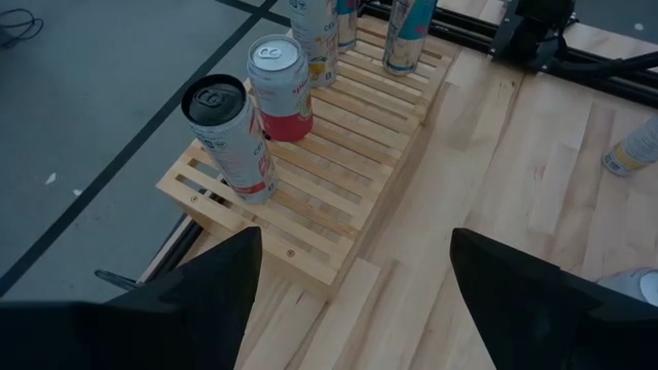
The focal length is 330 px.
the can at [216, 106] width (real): 2.0 inches.
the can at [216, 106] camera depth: 10.8 inches.
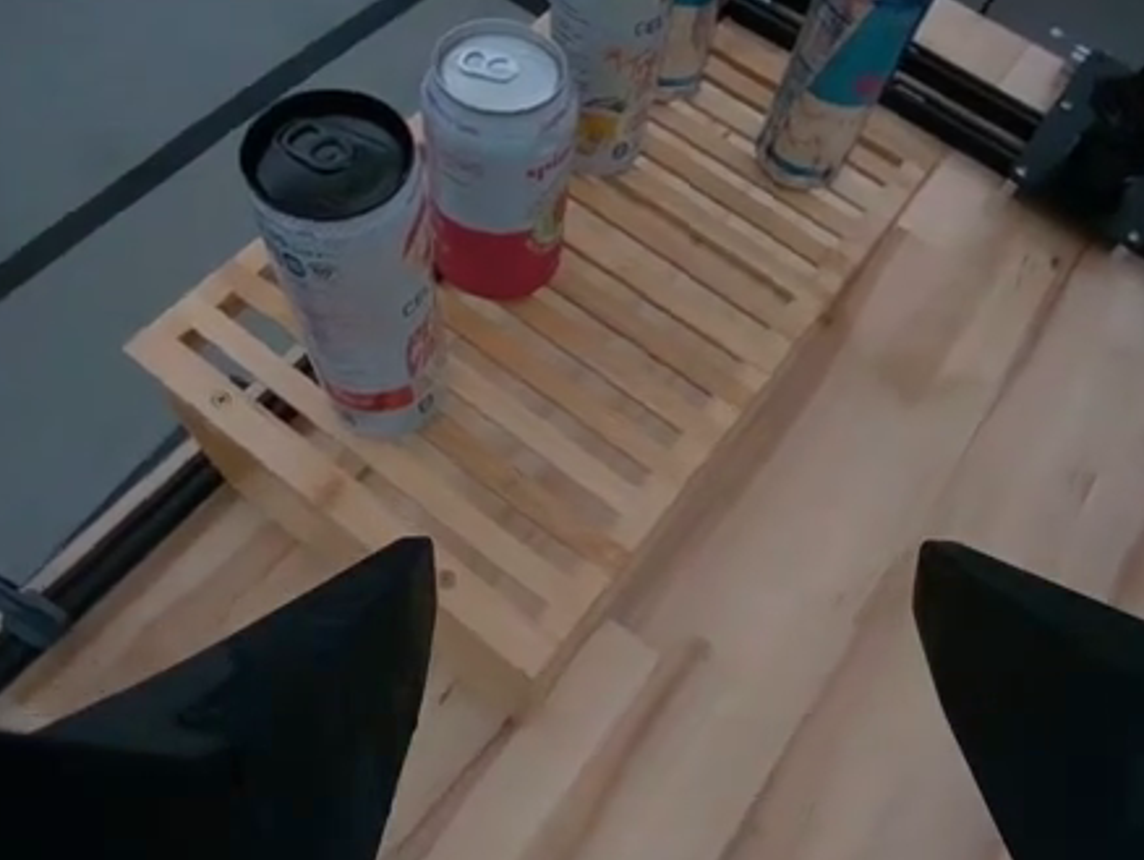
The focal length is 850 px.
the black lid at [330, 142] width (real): 2.1 inches.
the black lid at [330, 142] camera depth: 10.7 inches.
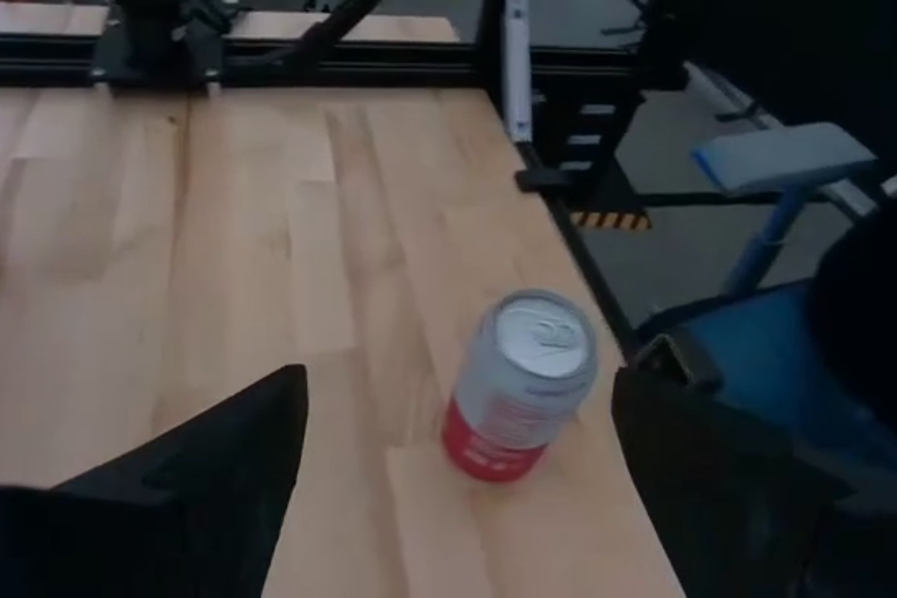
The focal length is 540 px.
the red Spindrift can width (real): 2.4 inches.
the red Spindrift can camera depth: 10.0 inches.
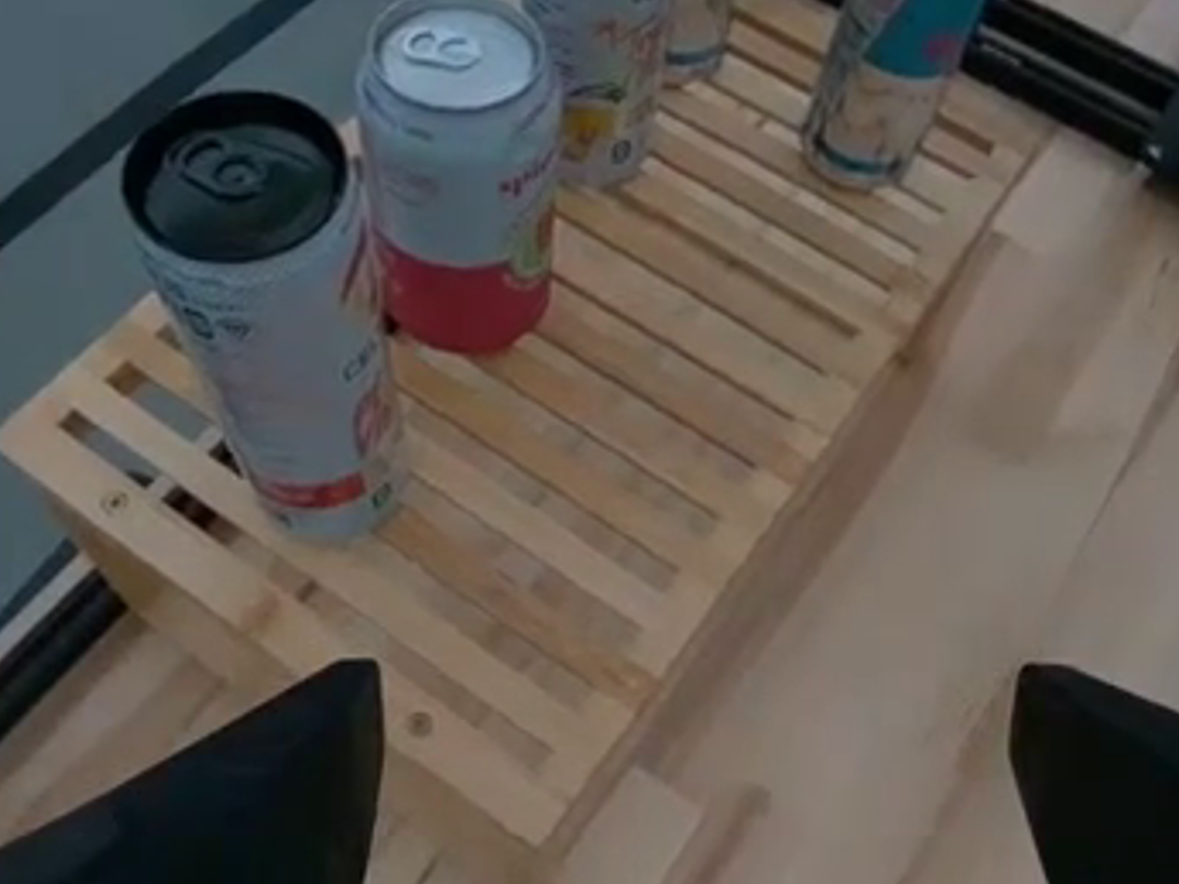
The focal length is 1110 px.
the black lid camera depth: 10.8 inches.
